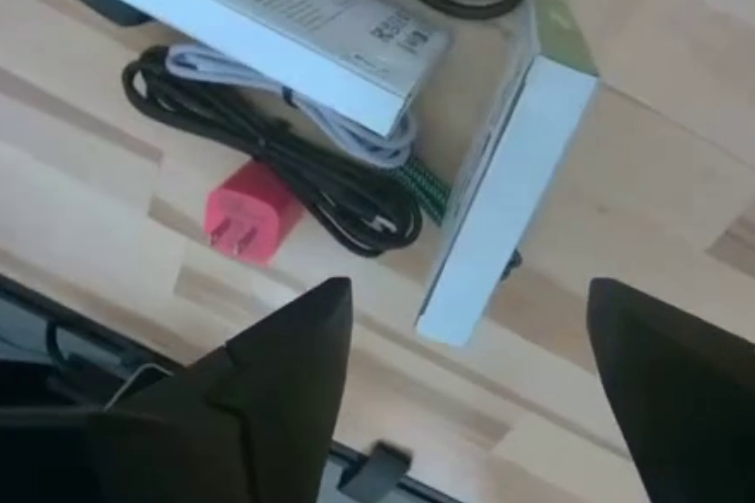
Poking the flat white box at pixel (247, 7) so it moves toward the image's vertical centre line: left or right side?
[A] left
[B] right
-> A
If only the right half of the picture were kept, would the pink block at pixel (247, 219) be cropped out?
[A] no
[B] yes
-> B
